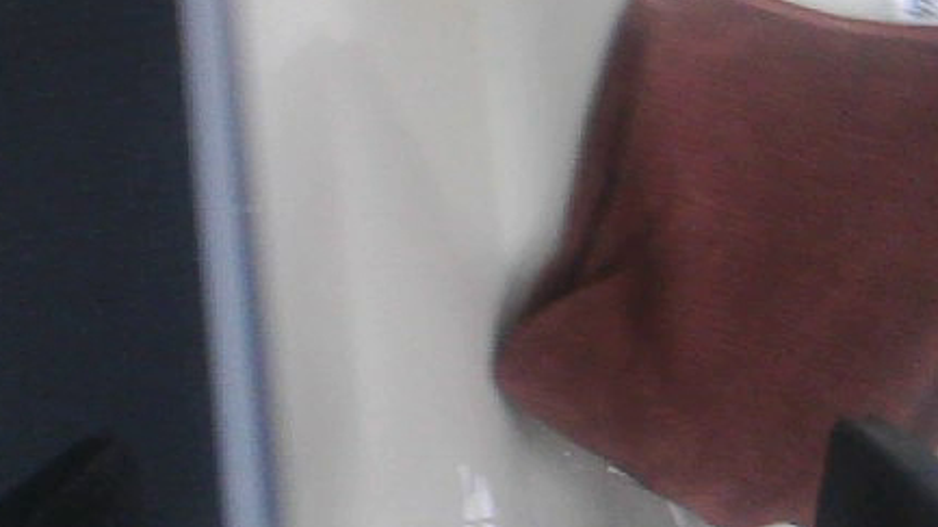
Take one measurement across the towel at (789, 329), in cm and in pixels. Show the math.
True span ≈ 18.5 cm
Opposite edges: (718, 525), (901, 26)
Span in pixels = √((901 - 718)² + (525 - 26)²) = 531 px
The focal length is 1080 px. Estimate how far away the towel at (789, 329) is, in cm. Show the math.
Depth = focal length × true span / span in pixels = 1080 × 18.5 / 531 = 37.6 cm
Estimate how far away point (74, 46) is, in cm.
44.1
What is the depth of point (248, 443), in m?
0.194
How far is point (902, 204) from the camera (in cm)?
37.3
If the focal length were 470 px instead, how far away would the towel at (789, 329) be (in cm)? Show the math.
Depth = focal length × true span / span in pixels = 470 × 18.5 / 531 = 16.4 cm
